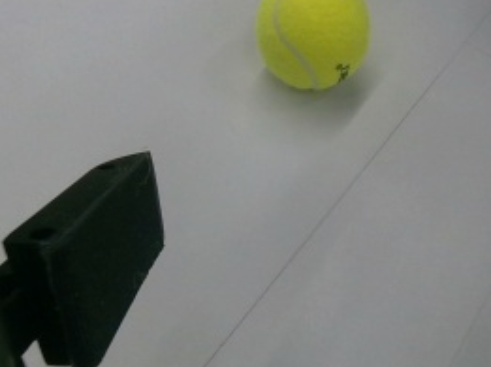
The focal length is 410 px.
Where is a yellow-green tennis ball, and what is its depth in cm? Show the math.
Position in the image: (313, 21)
Endpoints: (258, 36), (367, 36)
Size in the image = 367 − 258 = 109 px
True size ≈ 6.1 cm
Depth = focal length × true size ÷ size in the image = 410 × 6.1 ÷ 109 = 22.9 cm
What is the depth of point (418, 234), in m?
0.220
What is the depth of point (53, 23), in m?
0.281
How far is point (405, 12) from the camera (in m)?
0.301
